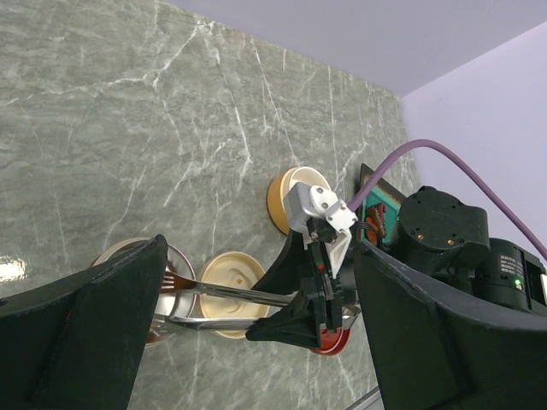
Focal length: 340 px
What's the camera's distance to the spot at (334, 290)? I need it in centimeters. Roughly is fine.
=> 29 centimeters
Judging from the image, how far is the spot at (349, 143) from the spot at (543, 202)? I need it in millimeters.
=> 504 millimeters
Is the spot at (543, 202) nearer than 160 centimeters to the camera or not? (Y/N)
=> Y
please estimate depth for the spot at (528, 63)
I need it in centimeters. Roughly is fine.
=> 82 centimeters
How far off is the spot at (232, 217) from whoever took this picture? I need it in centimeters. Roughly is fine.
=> 51 centimeters
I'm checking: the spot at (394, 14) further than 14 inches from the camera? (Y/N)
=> Y
